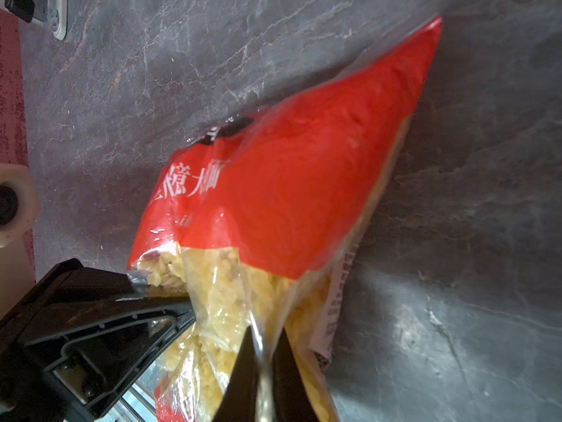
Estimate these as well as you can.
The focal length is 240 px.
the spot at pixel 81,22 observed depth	0.302 m
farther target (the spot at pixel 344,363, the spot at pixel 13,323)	the spot at pixel 344,363
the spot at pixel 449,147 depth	0.126 m
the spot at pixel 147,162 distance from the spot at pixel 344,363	0.255 m
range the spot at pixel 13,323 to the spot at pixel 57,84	0.423 m
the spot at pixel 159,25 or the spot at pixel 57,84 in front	the spot at pixel 159,25
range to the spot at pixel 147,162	0.251 m
